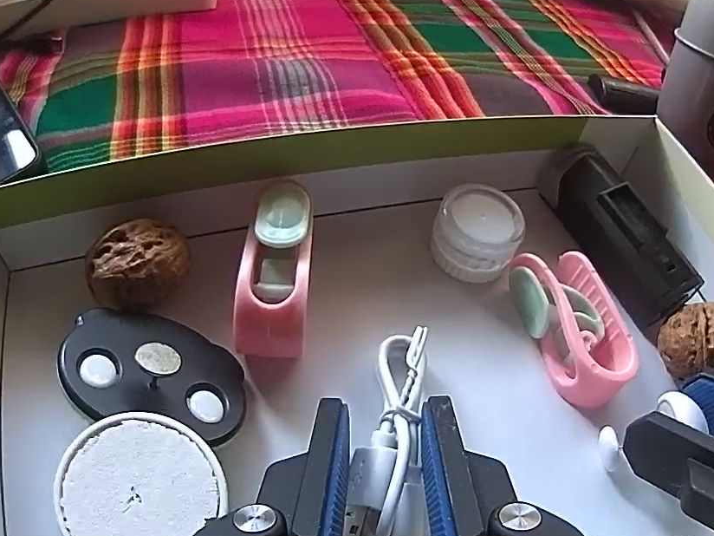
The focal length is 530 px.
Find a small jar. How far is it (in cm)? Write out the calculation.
Pixel: (477, 234)
Endpoints: (457, 279), (495, 189)
Apparent size = √((495 − 457)² + (279 − 189)²) = 98 px
Actual size ≈ 3.1 cm
Distance = focal length × actual size / apparent size = 530 × 3.1 / 98 = 16.8 cm
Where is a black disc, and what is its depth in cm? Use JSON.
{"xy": [150, 375], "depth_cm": 11.0}
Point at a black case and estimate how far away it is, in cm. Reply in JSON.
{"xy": [631, 245], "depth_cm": 16.1}
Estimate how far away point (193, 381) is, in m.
0.117
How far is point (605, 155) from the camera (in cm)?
19.4
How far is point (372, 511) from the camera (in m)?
0.108
